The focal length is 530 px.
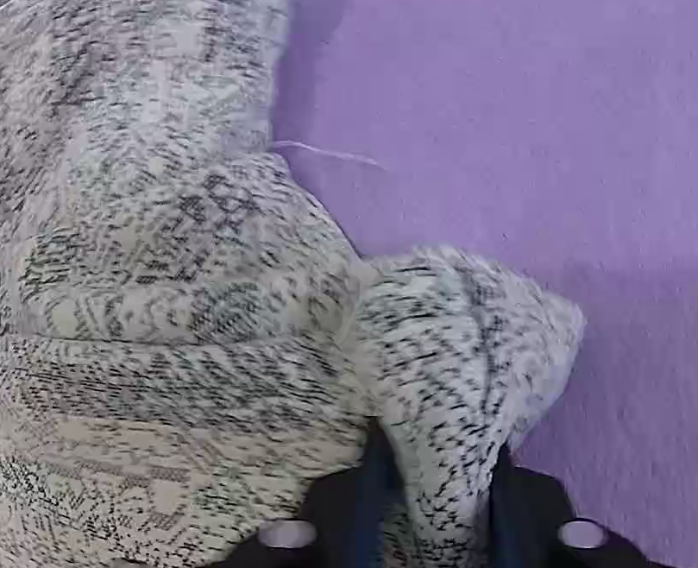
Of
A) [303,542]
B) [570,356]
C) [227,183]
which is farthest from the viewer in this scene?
[227,183]

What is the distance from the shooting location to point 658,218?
0.115 m

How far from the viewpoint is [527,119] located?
0.137 metres

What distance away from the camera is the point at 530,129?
13.6cm

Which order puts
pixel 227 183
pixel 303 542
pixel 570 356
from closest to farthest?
pixel 303 542 → pixel 570 356 → pixel 227 183

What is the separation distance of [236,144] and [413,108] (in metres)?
0.054

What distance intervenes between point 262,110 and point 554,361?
0.369 feet

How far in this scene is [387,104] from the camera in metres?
0.155

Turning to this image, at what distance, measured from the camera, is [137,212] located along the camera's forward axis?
15.0 centimetres

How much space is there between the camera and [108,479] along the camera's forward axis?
128 mm

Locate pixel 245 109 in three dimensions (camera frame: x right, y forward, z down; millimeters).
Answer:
(-33, 156, -54)

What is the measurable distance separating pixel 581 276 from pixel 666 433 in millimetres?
43

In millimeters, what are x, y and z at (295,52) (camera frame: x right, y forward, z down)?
(-21, 177, -83)

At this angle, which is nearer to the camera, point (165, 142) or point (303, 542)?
point (303, 542)

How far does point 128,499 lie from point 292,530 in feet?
0.237

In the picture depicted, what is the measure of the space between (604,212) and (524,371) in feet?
0.172

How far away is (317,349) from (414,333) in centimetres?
3.2

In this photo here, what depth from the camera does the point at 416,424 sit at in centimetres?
9.2

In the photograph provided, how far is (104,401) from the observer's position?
0.132 m

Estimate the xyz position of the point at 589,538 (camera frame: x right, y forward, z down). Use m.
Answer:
(0.036, 0.068, 0.039)

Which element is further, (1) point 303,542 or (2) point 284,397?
(2) point 284,397

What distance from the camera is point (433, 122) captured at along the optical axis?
148 millimetres

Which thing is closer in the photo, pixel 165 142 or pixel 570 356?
pixel 570 356
